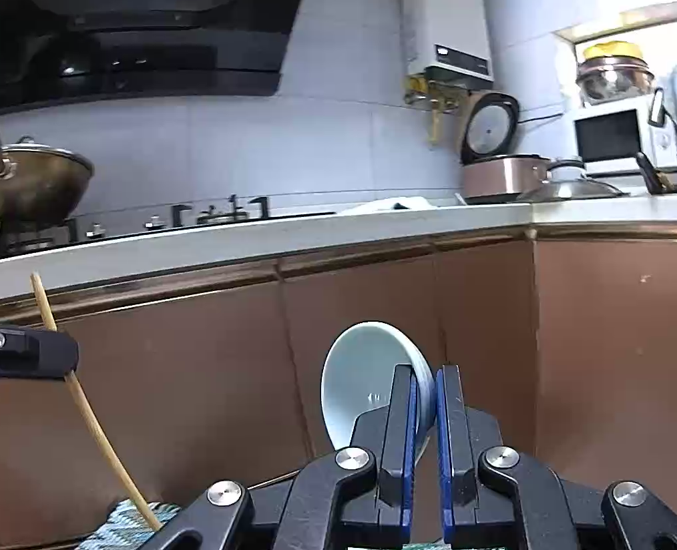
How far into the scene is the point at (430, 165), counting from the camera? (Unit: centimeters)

roughly 141.8 centimetres

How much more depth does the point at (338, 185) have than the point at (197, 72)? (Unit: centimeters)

roughly 31.2 centimetres

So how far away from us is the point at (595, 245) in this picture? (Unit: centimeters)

roughly 71.7 centimetres

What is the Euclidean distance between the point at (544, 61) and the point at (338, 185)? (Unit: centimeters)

roughly 92.9 centimetres

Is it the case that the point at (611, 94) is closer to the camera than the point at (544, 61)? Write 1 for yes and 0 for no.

1

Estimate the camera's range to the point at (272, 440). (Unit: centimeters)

roughly 57.3 centimetres

